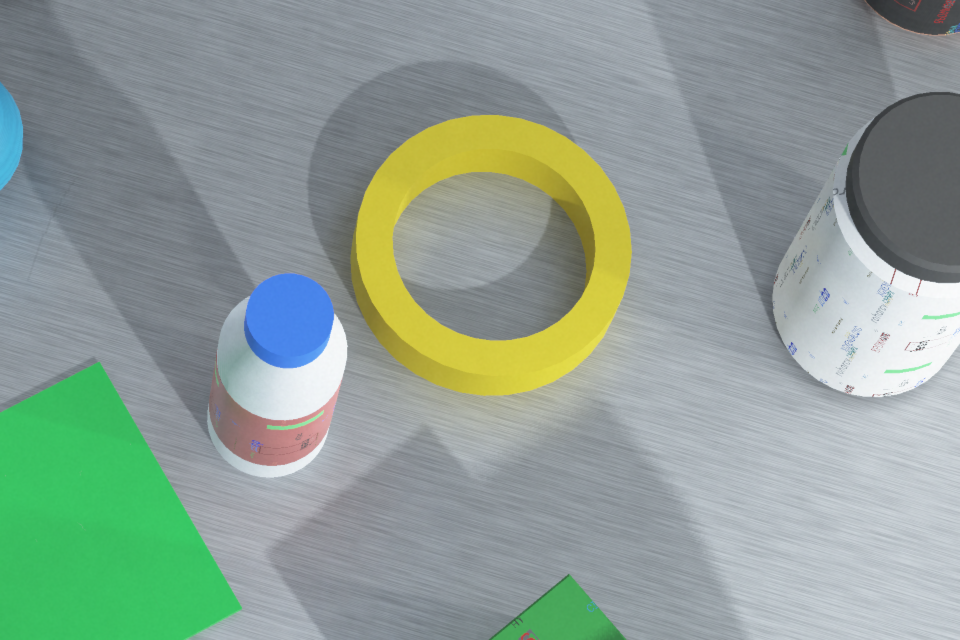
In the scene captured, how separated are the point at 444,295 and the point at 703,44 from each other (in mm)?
147

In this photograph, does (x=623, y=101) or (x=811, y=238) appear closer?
(x=811, y=238)

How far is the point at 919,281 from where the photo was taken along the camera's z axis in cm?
131.6

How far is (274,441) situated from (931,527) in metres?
0.25

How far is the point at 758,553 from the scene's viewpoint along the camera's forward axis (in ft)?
4.62

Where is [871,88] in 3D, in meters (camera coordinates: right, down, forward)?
(0.152, -0.090, 1.473)

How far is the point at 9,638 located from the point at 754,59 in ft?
1.20

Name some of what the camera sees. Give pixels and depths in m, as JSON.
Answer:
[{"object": "bottle", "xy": [276, 377], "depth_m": 1.304}]

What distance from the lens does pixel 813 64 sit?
1474mm

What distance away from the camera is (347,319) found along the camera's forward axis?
1.42 meters

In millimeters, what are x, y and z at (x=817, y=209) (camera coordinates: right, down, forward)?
(121, -40, 1357)

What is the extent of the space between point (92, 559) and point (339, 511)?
0.09 metres

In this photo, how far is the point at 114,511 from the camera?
138.1 cm

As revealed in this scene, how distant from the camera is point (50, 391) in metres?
1.39

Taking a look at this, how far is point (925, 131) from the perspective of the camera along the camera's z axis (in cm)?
131.7

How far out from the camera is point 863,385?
1414 mm
